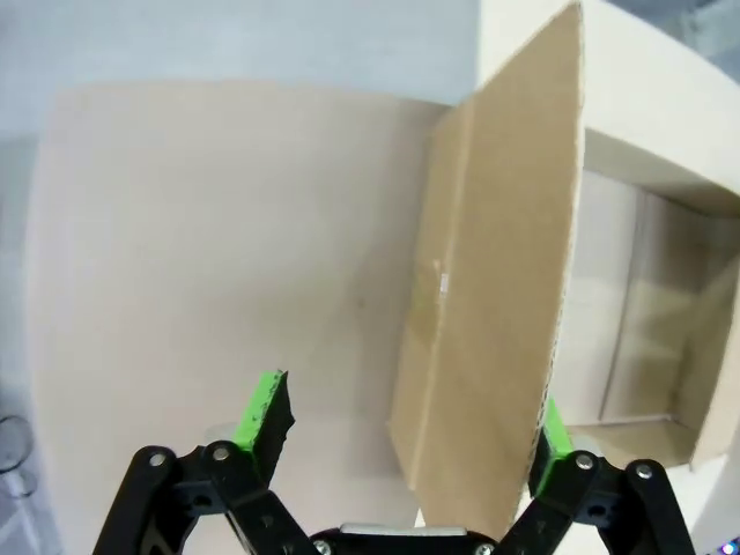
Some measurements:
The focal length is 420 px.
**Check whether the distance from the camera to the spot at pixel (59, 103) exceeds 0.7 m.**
No.

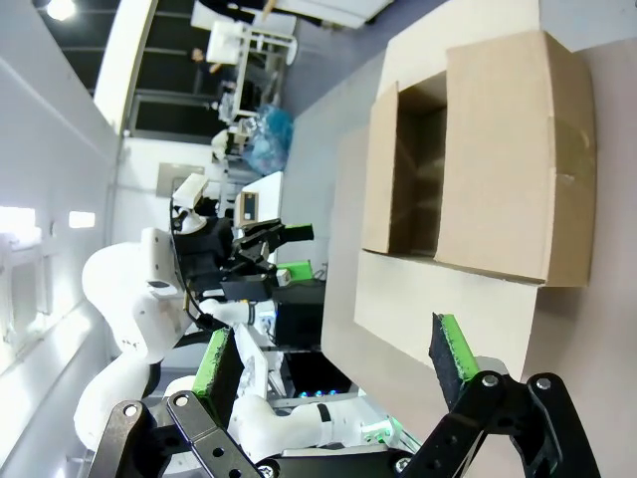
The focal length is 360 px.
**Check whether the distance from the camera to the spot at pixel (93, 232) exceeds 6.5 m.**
No.

